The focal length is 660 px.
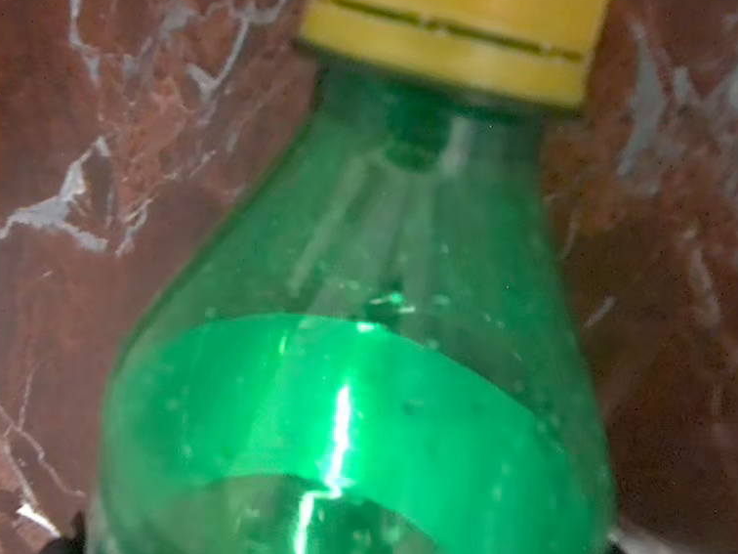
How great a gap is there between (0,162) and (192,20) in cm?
6.5

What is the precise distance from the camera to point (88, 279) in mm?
145

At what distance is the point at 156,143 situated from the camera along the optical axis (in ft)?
0.420

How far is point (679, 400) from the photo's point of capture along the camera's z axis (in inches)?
4.00

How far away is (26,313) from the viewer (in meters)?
0.156

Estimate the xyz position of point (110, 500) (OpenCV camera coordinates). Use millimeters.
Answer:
(-28, 22, 72)

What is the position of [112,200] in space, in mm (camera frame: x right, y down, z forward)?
(-55, -15, 136)

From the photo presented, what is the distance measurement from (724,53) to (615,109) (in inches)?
0.58

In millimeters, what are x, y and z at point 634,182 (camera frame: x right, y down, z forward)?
(37, -13, 96)

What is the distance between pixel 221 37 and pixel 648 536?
0.342 feet

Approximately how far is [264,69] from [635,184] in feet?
0.209

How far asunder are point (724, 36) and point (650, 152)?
0.017 metres

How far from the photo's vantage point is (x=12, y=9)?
0.135 m

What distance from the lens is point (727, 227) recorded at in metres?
0.093

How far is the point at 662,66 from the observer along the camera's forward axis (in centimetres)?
9.0

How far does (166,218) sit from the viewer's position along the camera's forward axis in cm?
13.2

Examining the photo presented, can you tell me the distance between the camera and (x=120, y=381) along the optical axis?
7.4 centimetres
